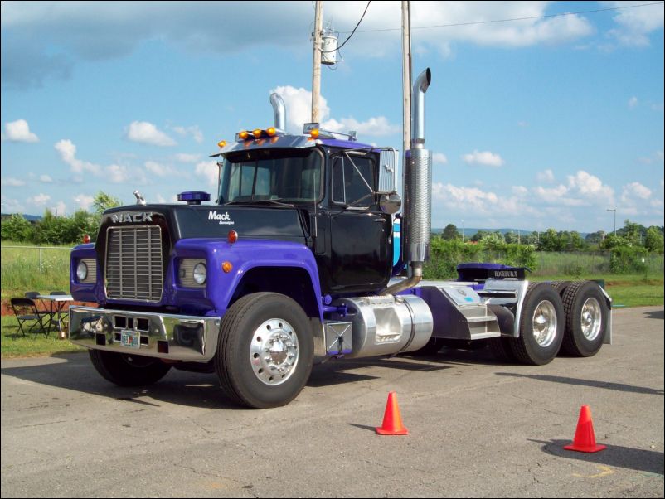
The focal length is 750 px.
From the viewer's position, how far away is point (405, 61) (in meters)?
19.2

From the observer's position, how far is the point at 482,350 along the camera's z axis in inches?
489

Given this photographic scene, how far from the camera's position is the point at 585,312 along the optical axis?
37.4 feet

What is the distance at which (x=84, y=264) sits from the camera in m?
8.41

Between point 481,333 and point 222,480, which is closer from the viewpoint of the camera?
point 222,480

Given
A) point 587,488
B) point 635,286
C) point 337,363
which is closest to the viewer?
point 587,488

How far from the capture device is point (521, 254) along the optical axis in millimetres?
11898

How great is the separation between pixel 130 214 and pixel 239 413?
229 cm

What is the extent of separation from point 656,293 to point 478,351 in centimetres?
583

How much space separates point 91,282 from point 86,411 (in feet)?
5.51

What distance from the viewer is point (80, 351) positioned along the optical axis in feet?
37.2

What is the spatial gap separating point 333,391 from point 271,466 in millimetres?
3138

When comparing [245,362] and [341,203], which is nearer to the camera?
[245,362]

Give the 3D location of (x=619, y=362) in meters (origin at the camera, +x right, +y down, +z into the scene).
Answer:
(4.08, 1.61, 10.62)

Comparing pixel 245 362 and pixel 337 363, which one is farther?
pixel 337 363

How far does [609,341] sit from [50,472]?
8989mm

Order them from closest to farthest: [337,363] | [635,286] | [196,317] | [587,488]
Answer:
1. [587,488]
2. [196,317]
3. [635,286]
4. [337,363]

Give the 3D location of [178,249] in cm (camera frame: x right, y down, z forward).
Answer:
(-147, 0, 718)

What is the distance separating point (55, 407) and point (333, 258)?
3305 mm

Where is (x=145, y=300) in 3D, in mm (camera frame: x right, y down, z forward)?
(-1886, 514, 7551)

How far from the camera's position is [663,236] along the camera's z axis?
4.77 meters

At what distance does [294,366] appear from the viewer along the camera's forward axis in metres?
7.48

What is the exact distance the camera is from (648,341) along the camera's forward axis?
13055 mm
